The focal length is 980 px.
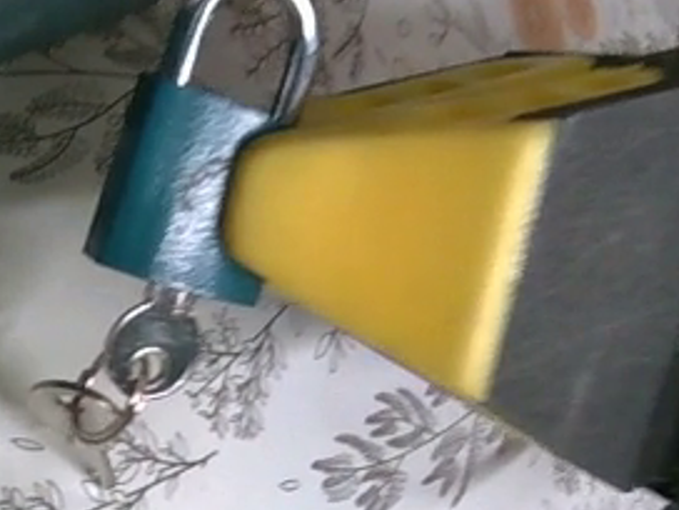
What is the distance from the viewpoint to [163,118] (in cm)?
11.7

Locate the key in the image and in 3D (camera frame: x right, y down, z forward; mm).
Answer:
(143, 346), at (-26, 12, 126)

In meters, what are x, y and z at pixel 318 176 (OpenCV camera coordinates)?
(-0.003, -0.009, 0.121)

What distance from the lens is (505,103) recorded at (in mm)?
131

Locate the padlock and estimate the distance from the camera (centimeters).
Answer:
(168,176), 11.9 centimeters

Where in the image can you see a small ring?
(83,406)

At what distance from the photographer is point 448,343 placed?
120mm

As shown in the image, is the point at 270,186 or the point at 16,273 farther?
the point at 16,273

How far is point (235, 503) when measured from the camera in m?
0.18

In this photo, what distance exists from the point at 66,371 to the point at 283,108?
5.9cm

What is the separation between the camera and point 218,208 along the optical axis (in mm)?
123

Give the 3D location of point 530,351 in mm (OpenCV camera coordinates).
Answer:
(23, 12, 124)

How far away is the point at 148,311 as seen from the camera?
126mm

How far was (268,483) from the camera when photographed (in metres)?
0.19

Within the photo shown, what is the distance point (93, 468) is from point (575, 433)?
76 millimetres

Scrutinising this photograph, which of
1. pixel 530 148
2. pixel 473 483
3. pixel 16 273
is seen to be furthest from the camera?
pixel 473 483

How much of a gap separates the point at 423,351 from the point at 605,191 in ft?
0.10

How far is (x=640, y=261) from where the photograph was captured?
131mm

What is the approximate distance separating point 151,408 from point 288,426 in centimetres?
3.8
